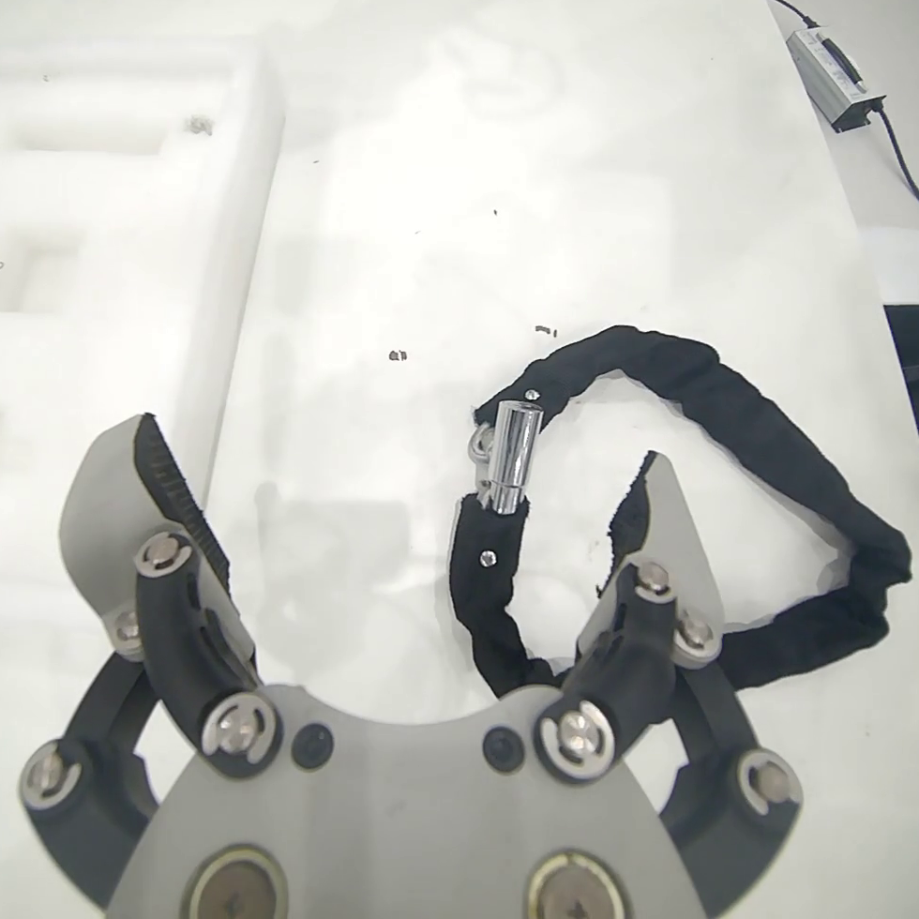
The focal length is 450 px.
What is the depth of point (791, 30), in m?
1.092
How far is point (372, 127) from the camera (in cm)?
27.2
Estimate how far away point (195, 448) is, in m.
0.203
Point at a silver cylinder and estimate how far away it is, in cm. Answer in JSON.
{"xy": [518, 422], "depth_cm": 18.7}
